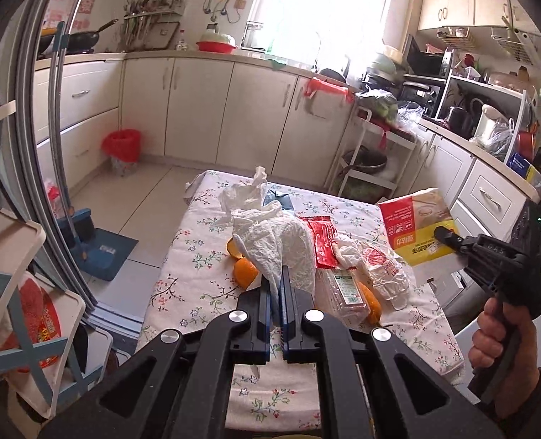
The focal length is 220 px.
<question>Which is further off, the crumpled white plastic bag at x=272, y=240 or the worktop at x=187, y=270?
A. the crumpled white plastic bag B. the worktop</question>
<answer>B.</answer>
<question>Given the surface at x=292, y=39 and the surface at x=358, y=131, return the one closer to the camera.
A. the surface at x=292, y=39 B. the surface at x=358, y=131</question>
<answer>B.</answer>
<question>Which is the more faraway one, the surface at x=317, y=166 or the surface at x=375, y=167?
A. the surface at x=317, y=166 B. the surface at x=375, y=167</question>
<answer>A.</answer>
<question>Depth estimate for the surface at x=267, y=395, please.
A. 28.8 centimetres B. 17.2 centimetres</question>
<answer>B.</answer>
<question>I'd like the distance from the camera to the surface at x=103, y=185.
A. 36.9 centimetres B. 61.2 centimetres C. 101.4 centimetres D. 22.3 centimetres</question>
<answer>C.</answer>
